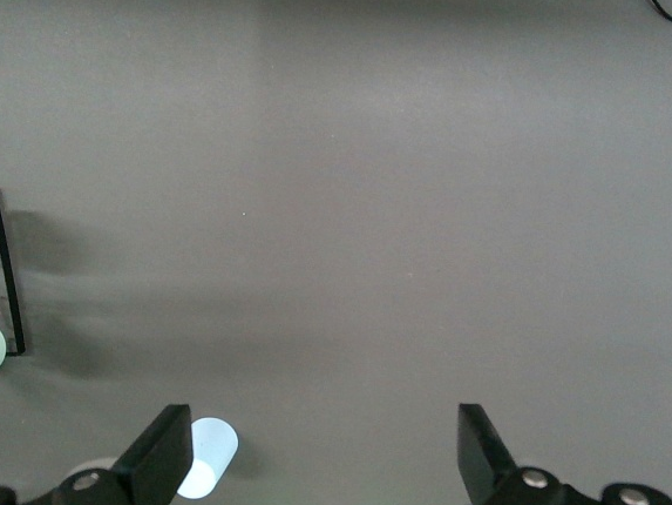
From the camera's point of view, is pixel (392, 88) or pixel (420, 453) farther away?
A) pixel (392, 88)
B) pixel (420, 453)

B)

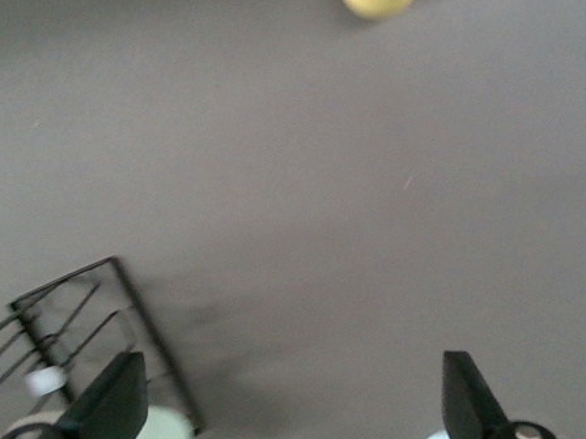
From the camera's point of view, is pixel (415, 28) or pixel (237, 297) farther away?
A) pixel (237, 297)
B) pixel (415, 28)

A)

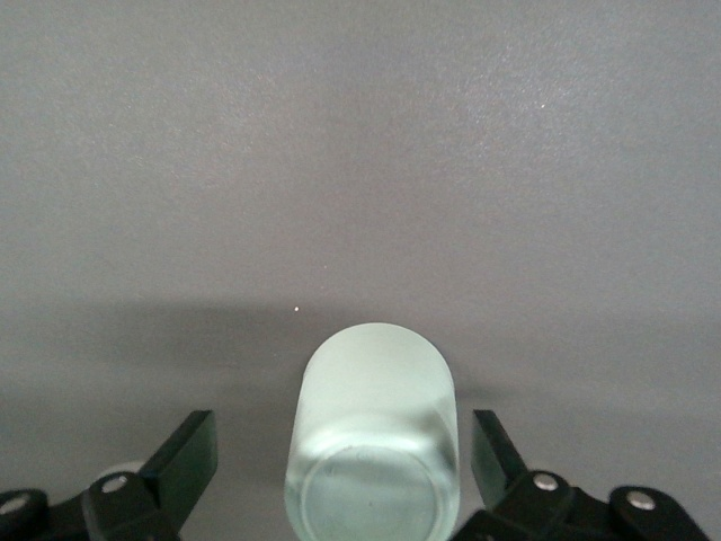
From the camera's point of view, is pixel (78, 331) or pixel (349, 462) farther away?
A) pixel (78, 331)
B) pixel (349, 462)

A)

